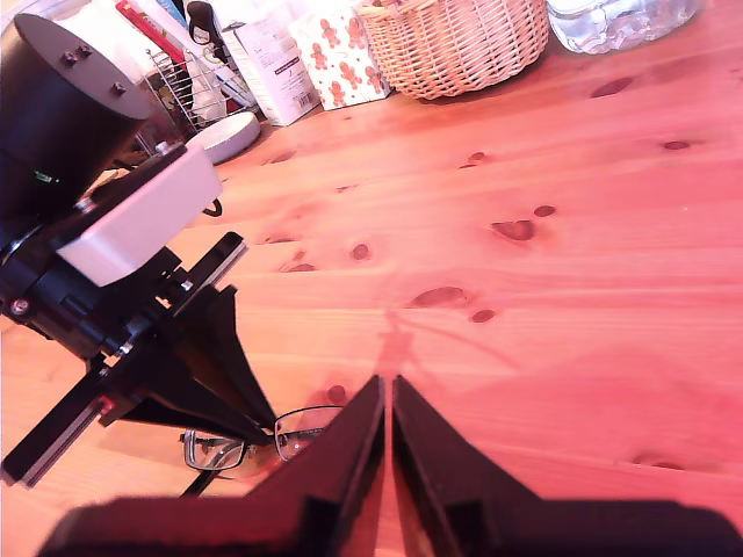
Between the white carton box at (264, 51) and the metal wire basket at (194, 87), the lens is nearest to the white carton box.
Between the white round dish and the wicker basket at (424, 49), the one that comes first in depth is the wicker basket.
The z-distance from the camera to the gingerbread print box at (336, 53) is 723 millimeters.
